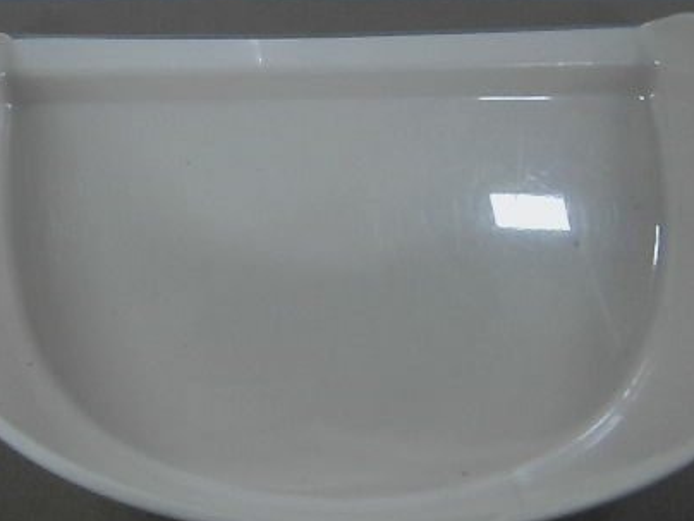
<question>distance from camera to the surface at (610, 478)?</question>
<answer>Approximately 20.1 cm</answer>
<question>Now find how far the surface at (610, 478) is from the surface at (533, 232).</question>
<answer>Approximately 7.6 cm</answer>
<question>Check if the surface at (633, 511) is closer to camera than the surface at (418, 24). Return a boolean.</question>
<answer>True</answer>
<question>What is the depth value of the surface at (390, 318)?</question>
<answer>Approximately 23.2 cm</answer>
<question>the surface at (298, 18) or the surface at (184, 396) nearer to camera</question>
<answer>The surface at (184, 396)</answer>
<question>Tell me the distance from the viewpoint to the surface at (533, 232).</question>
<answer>Approximately 24.6 cm</answer>
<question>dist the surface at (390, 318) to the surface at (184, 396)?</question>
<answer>Approximately 6.2 cm</answer>
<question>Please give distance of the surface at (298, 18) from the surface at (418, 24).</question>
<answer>Approximately 4.2 cm</answer>
